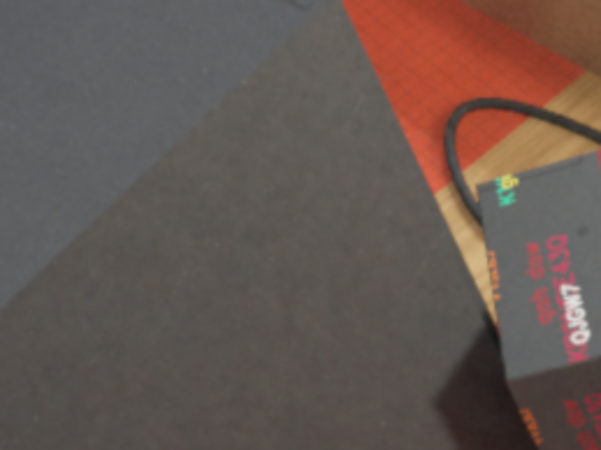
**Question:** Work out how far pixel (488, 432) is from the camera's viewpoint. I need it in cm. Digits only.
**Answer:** 63.4

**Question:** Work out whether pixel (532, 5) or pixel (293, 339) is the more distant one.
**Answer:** pixel (532, 5)

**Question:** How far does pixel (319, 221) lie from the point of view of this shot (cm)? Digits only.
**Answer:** 52.5

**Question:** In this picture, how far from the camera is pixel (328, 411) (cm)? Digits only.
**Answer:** 56.8

